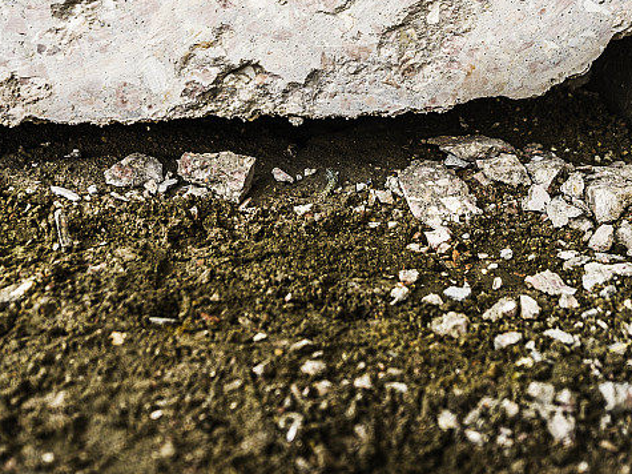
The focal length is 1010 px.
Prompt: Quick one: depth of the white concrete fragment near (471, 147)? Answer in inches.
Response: 35.9

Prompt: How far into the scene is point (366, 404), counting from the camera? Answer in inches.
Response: 25.8

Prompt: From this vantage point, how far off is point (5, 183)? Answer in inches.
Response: 33.1

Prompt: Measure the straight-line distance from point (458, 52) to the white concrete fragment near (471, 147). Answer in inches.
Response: 4.8

